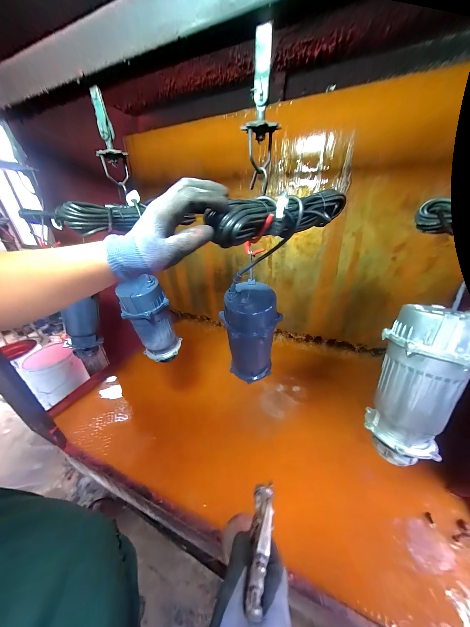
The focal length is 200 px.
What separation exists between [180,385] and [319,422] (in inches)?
34.78

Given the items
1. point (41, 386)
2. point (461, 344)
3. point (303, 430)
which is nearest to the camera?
point (461, 344)

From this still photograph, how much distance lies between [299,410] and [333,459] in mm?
272

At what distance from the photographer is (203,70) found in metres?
0.839

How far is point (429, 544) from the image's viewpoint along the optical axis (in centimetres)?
69.9

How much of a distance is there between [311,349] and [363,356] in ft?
1.171

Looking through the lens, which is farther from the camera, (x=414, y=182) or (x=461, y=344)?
(x=414, y=182)

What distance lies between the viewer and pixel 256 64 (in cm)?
33.8

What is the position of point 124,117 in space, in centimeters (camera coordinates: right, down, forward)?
(-69.7, -123.3, 128.7)

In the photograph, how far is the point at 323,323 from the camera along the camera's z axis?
1.341 metres

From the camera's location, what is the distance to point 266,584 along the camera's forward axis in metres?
0.233

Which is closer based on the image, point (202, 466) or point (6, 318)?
point (6, 318)

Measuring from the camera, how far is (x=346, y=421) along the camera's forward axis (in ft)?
3.635

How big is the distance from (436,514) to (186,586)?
1.062m

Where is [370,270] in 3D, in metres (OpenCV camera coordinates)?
(0.713, -0.224, 1.070)

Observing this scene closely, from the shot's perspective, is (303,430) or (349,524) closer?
(349,524)

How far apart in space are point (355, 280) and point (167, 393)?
4.336 ft

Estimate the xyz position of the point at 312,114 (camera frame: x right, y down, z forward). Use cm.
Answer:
(36.5, -93.9, 96.5)

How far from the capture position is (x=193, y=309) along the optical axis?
68.53 inches

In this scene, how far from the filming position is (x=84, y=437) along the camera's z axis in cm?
106.8

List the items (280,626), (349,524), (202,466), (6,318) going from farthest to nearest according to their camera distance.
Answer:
(202,466)
(349,524)
(6,318)
(280,626)

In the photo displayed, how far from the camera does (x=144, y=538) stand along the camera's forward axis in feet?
3.284

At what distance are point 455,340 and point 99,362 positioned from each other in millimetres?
1935
